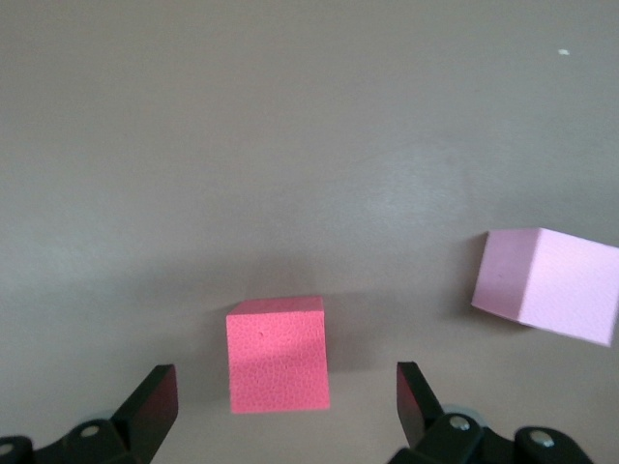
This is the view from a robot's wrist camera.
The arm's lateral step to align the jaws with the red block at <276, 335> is 1 centimeter left.
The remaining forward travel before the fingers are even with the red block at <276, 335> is 6 centimeters.
